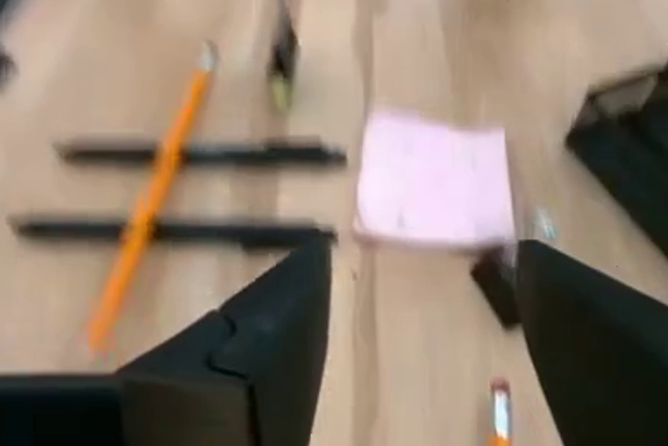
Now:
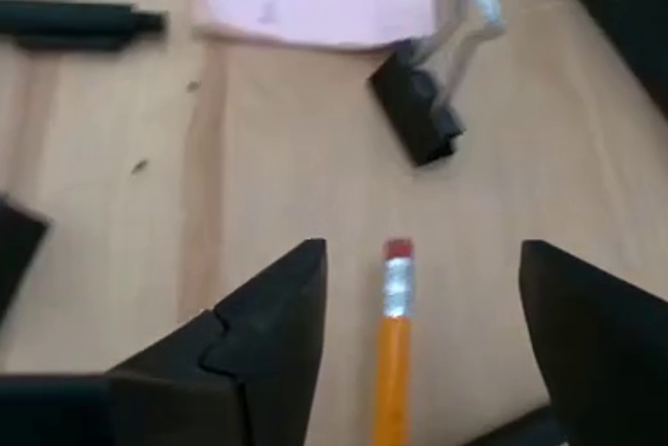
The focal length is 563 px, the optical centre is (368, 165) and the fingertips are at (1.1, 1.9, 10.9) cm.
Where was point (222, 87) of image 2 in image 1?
[374, 277]
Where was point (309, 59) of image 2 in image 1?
[430, 255]
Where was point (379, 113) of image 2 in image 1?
[480, 293]
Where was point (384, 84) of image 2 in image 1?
[482, 272]
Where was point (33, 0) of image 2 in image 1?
[254, 221]
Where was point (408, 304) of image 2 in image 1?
[509, 427]
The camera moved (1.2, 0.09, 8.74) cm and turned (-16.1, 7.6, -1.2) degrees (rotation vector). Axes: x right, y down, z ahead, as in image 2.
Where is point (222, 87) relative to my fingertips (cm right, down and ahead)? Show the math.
In image 1: (374, 277)
Lens distortion: small
With the camera's turn undone = (374, 277) rotated by (16.1, -7.6, 1.2) degrees = (298, 117)
Shift in x = 298 − 222 = 76 px
Pixels from centre = 298 − 368 = -70 px
Depth = (focal length × move right − pixels from centre × move ahead) ÷ shift = (563 × 1.2 − (-70) × 8.74) ÷ 76 = (675.6 − (-611.8)) ÷ 76 = 1287.4 ÷ 76 = 16.9 cm
Right of the camera = (x − centre x) × depth ÷ focal length = (222 − 368) × 16.9 ÷ 563 = -4.4 cm
Down from the camera = (y − centre y) × depth ÷ focal length = (87 − 165) × 16.9 ÷ 563 = -2.3 cm
From the fingertips = (right, down, depth) − fingertips = (-4.4, -2.3, 16.9) − (1.1, 1.9, 10.9) = (-5.5, -4.2, 6.0) cm
Between the fingers? no
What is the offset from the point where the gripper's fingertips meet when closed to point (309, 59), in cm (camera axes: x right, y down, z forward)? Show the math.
In image 1: (430, 255)
Lens distortion: small
With the camera's turn undone = (430, 255) rotated by (16.1, -7.6, 1.2) degrees = (354, 96)
Shift in x = 354 − 309 = 45 px
Pixels from centre = 354 − 368 = -14 px
Depth = (focal length × move right − pixels from centre × move ahead) ÷ shift = (563 × 1.2 − (-14) × 8.74) ÷ 45 = (675.6 − (-122.36)) ÷ 45 = 797.96 ÷ 45 = 17.7 cm
Right of the camera = (x − centre x) × depth ÷ focal length = (309 − 368) × 17.7 ÷ 563 = -1.9 cm
Down from the camera = (y − centre y) × depth ÷ focal length = (59 − 165) × 17.7 ÷ 563 = -3.3 cm
From the fingertips = (right, down, depth) − fingertips = (-1.9, -3.3, 17.7) − (1.1, 1.9, 10.9) = (-3.0, -5.2, 6.8) cm
Between the fingers? no
